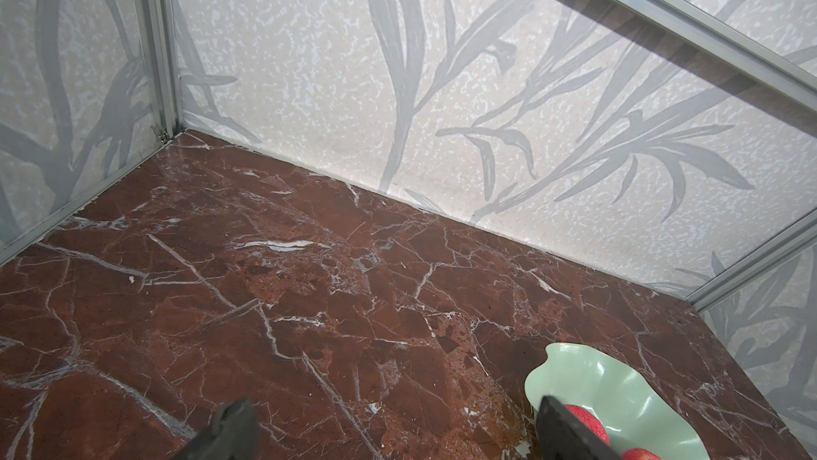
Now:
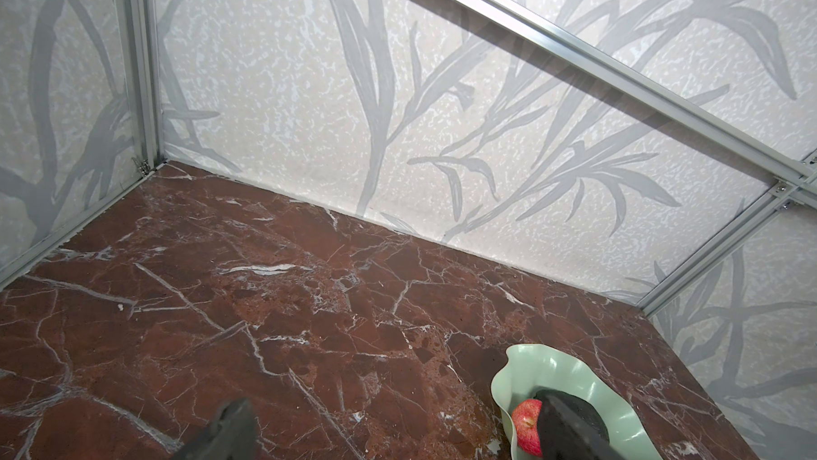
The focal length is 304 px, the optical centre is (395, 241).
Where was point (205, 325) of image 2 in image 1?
[217, 302]
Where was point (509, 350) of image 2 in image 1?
[550, 348]
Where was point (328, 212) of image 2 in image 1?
[350, 187]
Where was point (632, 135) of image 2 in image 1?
[703, 103]
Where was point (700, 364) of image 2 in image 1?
[761, 369]
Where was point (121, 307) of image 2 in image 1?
[132, 279]
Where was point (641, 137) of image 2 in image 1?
[714, 105]
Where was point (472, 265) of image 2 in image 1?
[503, 249]
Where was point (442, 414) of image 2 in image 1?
[466, 410]
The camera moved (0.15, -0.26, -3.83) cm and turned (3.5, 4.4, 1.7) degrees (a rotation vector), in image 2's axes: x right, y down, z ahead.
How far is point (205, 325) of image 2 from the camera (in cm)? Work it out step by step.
In image 1: (217, 302)
Lens distortion: small
Corrected for the turn = (217, 302) rotated by (-3.5, -4.4, -1.7) degrees = (183, 331)
Parallax in x = 183 - 205 = -22 px
Pixels from centre = 183 - 395 = -212 px
Depth = (focal length * move right - pixels from centre * move ahead) / parallax = (304 * 0.15 - (-212) * (-3.83)) / (-22) = (45.6 - 811.96) / (-22) = -766.36 / (-22) = 34.8 cm
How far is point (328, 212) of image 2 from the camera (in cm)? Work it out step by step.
In image 1: (350, 187)
Lens distortion: small
Corrected for the turn = (350, 187) rotated by (-3.5, -4.4, -1.7) degrees = (325, 207)
Parallax in y = 207 - 212 = -5 px, too small to triangulate
Estimated depth: about 59.2 cm
